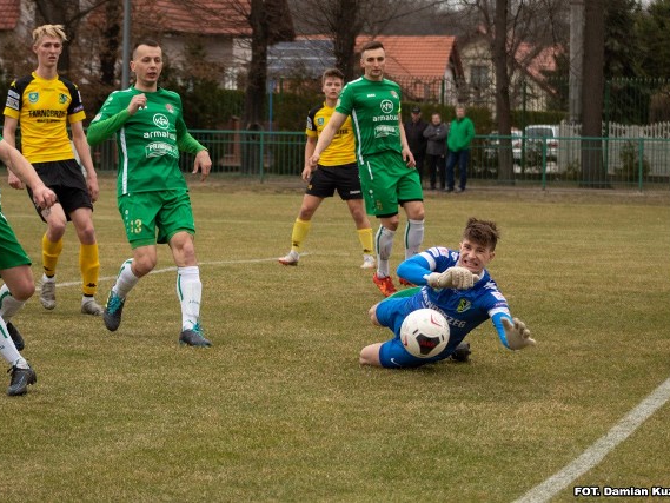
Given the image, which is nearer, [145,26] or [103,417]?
[103,417]

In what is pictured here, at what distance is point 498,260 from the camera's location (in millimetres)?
15131

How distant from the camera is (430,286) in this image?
7391 millimetres

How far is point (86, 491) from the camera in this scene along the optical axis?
5.12 m

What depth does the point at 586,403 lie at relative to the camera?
6943 millimetres

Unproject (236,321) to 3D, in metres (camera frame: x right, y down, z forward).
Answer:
(-0.77, 0.54, 9.97)

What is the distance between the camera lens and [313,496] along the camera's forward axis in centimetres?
507

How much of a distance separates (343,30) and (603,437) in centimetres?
3201

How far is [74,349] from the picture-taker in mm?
8504

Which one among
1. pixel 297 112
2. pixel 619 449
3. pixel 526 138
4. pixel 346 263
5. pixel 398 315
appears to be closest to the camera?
pixel 619 449

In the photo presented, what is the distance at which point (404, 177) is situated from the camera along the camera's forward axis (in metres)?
11.9

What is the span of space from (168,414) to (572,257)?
33.2ft

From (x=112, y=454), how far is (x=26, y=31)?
4752 centimetres

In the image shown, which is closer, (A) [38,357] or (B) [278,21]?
(A) [38,357]

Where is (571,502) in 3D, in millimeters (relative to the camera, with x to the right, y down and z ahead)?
(919, 974, 4987)

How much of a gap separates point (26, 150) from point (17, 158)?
367cm

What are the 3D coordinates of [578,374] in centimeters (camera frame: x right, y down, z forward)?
(149, 75, 783)

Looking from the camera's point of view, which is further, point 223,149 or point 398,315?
point 223,149

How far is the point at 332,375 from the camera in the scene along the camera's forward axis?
7668mm

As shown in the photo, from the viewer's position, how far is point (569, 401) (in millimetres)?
7001

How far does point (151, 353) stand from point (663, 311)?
4.70m

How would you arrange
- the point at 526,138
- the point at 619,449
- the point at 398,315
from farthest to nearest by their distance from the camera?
the point at 526,138, the point at 398,315, the point at 619,449

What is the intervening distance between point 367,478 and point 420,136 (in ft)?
82.0
